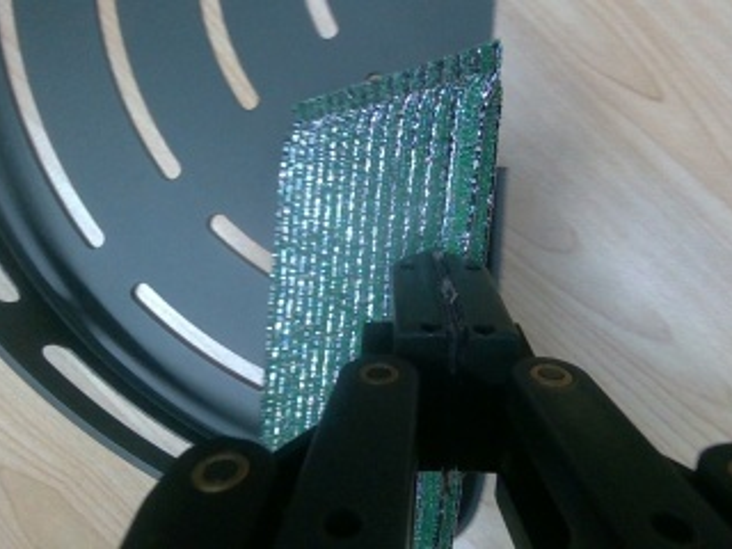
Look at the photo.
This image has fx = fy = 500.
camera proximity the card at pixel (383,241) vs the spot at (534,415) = the spot at (534,415)
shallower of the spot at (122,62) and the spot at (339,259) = the spot at (339,259)
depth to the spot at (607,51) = 7.2 inches
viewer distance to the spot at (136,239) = 7.8 inches
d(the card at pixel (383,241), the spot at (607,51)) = 4.7 inches
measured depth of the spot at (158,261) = 7.7 inches
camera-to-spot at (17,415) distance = 8.0 inches
